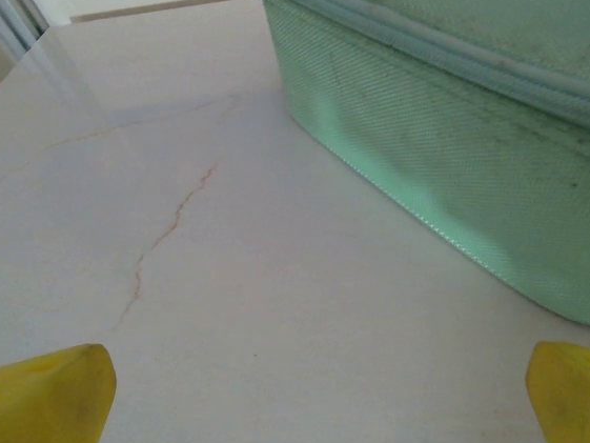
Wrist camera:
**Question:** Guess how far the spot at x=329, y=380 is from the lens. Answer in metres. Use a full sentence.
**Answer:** The camera sees the spot at x=329, y=380 at a depth of 0.154 metres.

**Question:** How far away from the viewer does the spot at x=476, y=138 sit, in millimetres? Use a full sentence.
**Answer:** In this image, the depth of the spot at x=476, y=138 is roughly 128 millimetres.

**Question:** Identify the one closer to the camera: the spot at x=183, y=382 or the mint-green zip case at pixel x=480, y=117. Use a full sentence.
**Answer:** Comparing the spot at x=183, y=382 and the mint-green zip case at pixel x=480, y=117, the smaller distance from the camera belongs to the mint-green zip case at pixel x=480, y=117.

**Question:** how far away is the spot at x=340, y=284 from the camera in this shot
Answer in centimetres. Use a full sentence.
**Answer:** The spot at x=340, y=284 lies at roughly 17.7 centimetres from the camera.

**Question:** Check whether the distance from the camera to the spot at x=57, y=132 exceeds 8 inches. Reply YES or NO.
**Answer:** YES

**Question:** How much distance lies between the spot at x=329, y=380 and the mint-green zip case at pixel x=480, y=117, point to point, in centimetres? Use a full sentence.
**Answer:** Taking depth into account, the spot at x=329, y=380 and the mint-green zip case at pixel x=480, y=117 are 10.5 centimetres apart.

